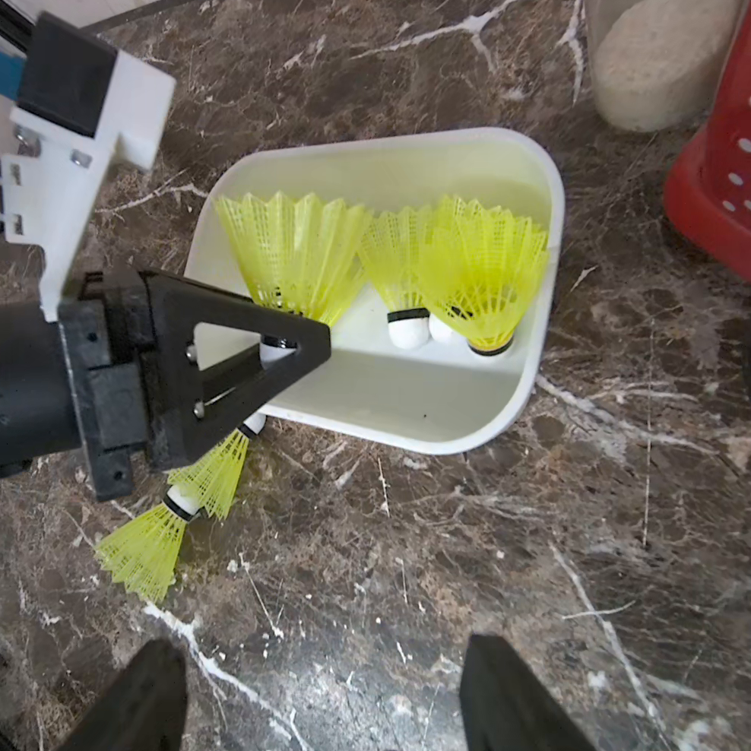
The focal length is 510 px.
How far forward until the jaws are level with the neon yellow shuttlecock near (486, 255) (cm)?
About 20.2 cm along the axis.
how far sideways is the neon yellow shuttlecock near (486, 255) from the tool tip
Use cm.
About 8.3 cm right, I think.
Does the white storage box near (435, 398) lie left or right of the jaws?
Right!
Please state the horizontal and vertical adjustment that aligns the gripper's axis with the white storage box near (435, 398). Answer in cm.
The gripper should go 6.8 cm right and 6.9 cm down.
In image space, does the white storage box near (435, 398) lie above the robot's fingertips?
Yes.
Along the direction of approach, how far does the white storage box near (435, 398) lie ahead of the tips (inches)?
Roughly 8.6 in ahead of the tips.
